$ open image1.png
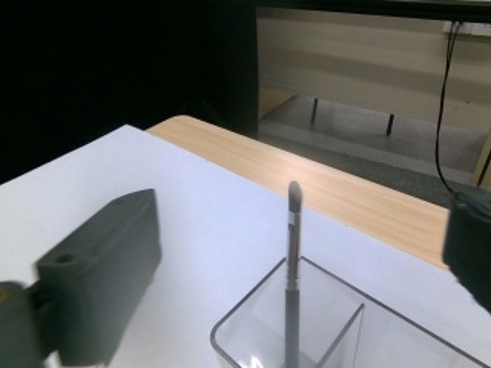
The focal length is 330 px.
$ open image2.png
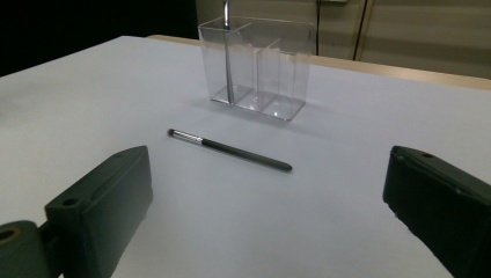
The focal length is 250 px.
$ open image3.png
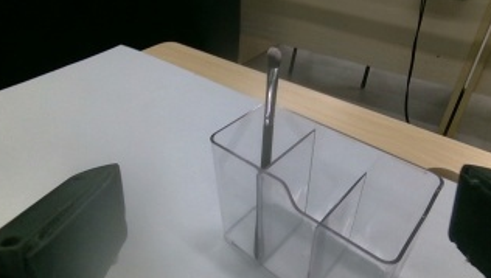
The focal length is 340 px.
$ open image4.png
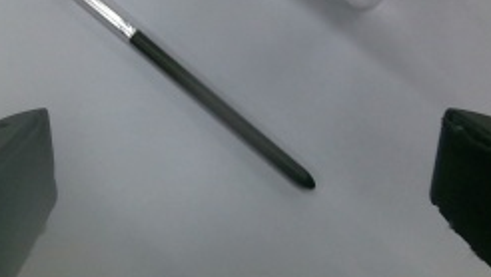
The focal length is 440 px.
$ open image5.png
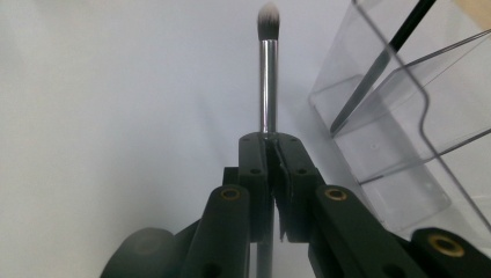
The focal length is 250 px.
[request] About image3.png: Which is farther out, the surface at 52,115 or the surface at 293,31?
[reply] Measured from the camera, the farther of the surface at 52,115 and the surface at 293,31 is the surface at 293,31.
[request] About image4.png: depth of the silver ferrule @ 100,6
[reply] The camera sees the silver ferrule @ 100,6 at a depth of 19.6 cm.
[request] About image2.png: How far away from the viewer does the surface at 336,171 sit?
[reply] The depth at the surface at 336,171 is 23.8 cm.
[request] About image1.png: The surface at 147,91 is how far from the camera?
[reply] The surface at 147,91 lies at roughly 100.4 cm from the camera.
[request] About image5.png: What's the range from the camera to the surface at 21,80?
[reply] The depth at the surface at 21,80 is 22.5 cm.
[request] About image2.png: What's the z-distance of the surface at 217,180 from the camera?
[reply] The range from the camera to the surface at 217,180 is 23.8 cm.
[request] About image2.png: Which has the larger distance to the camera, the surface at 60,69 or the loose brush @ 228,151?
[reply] Between the surface at 60,69 and the loose brush @ 228,151, the more distant from the lens is the surface at 60,69.
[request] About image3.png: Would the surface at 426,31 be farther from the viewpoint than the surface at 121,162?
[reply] yep
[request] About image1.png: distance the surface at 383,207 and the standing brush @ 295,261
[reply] The Euclidean distance from the surface at 383,207 to the standing brush @ 295,261 measures 23.4 cm.
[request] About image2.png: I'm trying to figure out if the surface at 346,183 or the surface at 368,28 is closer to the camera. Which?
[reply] In the depth comparison of the surface at 346,183 and the surface at 368,28, the closer one is the surface at 346,183.
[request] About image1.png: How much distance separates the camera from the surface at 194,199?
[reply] The distance from the camera to the surface at 194,199 is 37.7 cm.
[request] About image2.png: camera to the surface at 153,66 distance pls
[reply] The surface at 153,66 has a depth from the camera of 47.4 cm.
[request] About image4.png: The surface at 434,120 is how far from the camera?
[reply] The depth at the surface at 434,120 is 19.4 cm.
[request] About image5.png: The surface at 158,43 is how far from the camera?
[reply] The estimated depth of the surface at 158,43 from the camera is 23.5 cm.
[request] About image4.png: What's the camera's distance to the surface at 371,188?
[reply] In camera coordinates, the surface at 371,188 has a depth of 19.0 cm.
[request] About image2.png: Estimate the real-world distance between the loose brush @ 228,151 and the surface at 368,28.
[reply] A straight line from the loose brush @ 228,151 to the surface at 368,28 would be 140.1 cm long.
